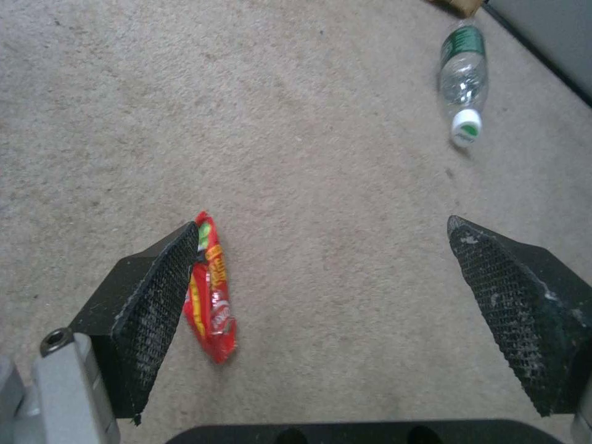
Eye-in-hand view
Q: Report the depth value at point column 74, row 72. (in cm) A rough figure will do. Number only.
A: 25
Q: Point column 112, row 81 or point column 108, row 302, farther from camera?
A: point column 112, row 81
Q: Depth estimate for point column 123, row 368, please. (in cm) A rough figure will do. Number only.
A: 8
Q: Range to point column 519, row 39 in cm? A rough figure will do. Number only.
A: 71
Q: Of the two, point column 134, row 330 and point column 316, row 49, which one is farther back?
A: point column 316, row 49
